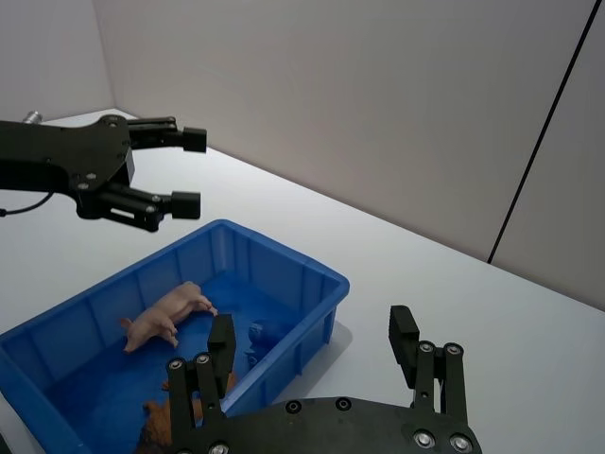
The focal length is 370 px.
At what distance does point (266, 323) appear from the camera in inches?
14.76

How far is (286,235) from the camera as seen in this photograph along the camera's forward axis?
53.8 centimetres

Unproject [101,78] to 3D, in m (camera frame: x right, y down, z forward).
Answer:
(-0.501, -0.375, 0.931)

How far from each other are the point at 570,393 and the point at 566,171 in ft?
0.755

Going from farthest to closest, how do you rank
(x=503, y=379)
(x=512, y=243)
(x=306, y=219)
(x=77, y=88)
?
(x=77, y=88) → (x=306, y=219) → (x=512, y=243) → (x=503, y=379)

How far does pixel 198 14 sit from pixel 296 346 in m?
0.631

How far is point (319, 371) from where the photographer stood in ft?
1.147

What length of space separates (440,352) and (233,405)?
6.21 inches

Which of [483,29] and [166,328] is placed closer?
[166,328]

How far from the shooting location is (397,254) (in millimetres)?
509

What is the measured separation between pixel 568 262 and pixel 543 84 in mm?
210

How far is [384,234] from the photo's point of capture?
54.8 cm

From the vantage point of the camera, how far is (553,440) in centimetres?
30.4

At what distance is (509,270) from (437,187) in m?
0.145

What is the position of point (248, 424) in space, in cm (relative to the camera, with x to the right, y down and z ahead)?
(-1.6, 5.8, 11.0)

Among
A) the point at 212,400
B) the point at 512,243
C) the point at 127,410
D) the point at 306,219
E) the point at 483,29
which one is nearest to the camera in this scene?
the point at 212,400

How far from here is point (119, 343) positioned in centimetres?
35.9

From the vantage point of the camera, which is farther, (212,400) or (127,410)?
(127,410)

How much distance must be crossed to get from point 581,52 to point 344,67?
0.279 m

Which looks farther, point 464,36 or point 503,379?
point 464,36

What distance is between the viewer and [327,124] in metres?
0.591

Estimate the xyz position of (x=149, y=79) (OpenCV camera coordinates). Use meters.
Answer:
(-0.350, -0.343, 0.859)

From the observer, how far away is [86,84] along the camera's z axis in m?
0.910
